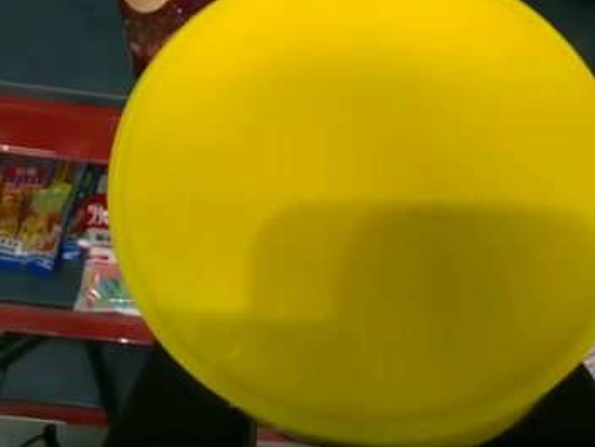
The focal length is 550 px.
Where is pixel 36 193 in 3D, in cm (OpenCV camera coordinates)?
(-36.4, -4.0, 78.1)

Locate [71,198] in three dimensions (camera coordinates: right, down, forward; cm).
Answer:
(-31.8, -3.3, 78.9)

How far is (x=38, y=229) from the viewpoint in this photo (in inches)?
29.85

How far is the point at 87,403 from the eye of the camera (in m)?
1.076

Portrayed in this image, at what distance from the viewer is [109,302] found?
74.3 centimetres

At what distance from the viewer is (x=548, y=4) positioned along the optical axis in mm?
503

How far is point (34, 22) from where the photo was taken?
425 millimetres

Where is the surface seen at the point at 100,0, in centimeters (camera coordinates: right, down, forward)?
(-15.7, -17.7, 44.4)

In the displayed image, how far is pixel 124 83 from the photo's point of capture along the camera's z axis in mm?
397

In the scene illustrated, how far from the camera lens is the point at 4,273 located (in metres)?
0.750

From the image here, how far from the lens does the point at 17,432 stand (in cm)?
109.6

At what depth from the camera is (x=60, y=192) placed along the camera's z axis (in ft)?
2.587
